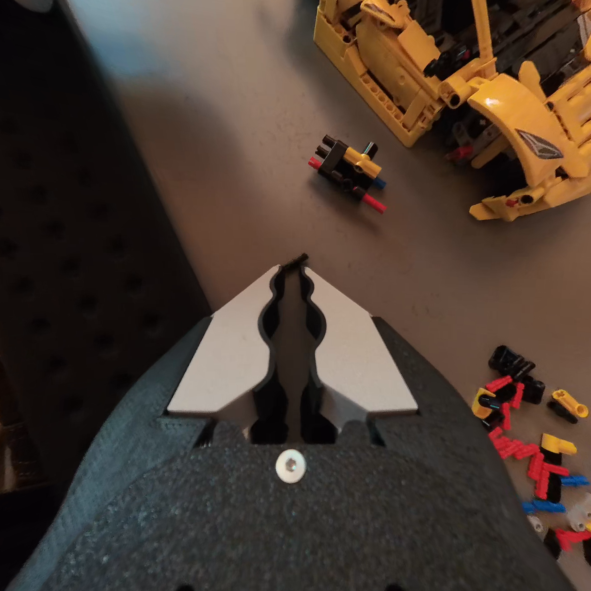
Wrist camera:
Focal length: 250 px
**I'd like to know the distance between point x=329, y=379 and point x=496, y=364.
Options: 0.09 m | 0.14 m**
0.14 m

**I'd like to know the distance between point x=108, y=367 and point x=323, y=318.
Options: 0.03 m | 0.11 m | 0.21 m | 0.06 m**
0.11 m

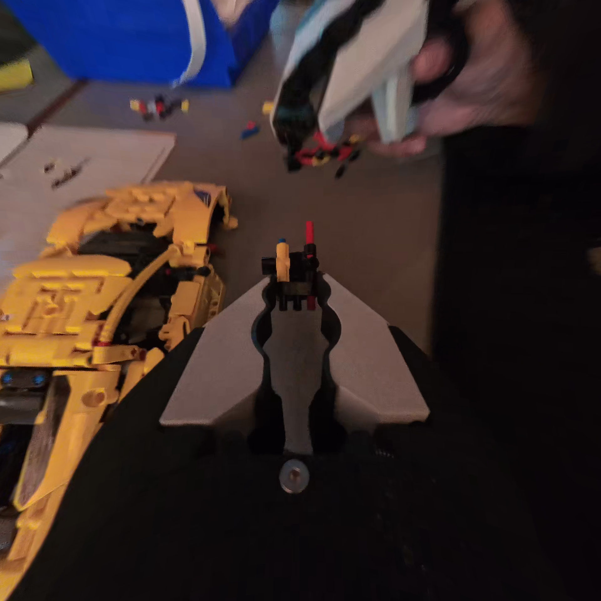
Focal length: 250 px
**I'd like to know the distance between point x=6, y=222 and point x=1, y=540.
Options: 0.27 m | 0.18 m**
0.27 m

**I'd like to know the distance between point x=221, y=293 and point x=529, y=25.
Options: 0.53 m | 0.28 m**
0.28 m

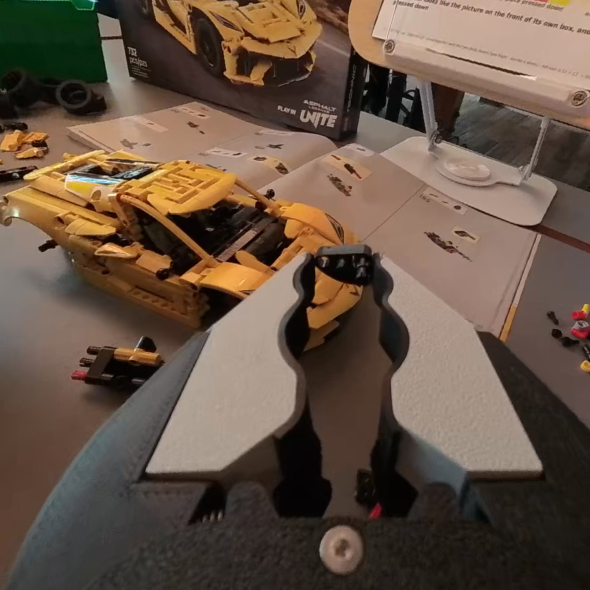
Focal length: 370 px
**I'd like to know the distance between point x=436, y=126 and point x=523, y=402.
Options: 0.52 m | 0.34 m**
0.52 m

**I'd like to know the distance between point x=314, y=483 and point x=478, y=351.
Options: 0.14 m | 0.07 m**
0.14 m

